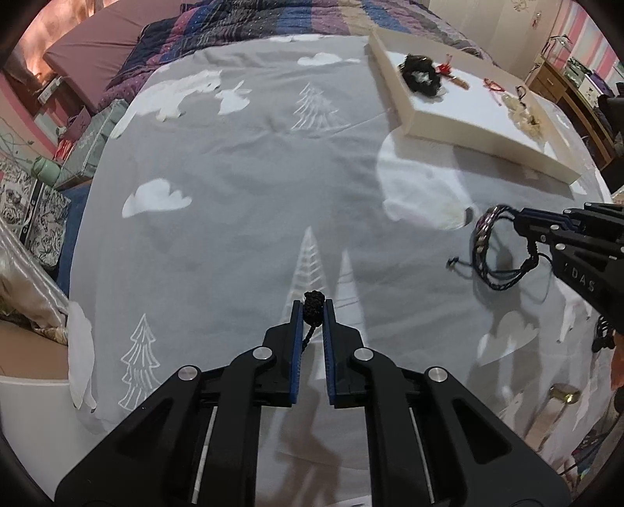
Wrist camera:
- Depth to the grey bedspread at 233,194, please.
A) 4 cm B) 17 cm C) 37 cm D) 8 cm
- B
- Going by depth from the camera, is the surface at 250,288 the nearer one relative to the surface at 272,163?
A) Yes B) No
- A
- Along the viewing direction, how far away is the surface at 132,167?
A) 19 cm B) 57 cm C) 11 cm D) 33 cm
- A
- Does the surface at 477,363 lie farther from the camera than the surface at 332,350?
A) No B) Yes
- B
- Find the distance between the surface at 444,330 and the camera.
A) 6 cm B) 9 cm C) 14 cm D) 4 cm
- C
